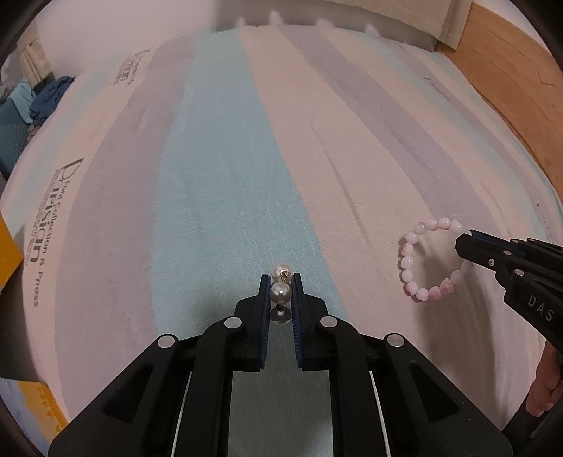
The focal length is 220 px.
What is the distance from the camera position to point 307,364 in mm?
63

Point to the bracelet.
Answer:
(408,262)

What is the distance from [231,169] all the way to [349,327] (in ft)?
0.65

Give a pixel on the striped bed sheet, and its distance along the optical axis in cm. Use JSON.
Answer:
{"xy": [228, 175], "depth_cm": 21.7}

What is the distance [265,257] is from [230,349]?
0.11 meters

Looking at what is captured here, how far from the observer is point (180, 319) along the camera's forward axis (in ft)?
0.47

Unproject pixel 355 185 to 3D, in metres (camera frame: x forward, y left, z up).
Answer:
(0.218, -0.081, 0.048)

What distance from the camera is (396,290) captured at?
0.530 feet

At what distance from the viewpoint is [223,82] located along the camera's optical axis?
1.123ft

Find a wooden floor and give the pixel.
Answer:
(510, 81)

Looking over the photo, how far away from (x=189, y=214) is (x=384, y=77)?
0.59 m

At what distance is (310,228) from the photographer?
189 mm

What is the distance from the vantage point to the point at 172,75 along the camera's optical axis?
0.38 m

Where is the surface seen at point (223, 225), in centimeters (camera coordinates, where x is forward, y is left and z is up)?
(18.7, 4.9, 0.5)

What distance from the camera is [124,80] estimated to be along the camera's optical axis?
1.299 feet

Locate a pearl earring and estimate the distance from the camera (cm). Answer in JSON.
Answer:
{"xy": [281, 293], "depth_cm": 10.7}

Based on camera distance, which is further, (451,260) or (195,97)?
(195,97)

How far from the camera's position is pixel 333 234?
18.7 cm

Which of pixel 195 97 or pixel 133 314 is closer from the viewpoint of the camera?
pixel 133 314

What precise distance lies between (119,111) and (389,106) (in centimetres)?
55.0

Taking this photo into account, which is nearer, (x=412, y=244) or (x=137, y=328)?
(x=137, y=328)
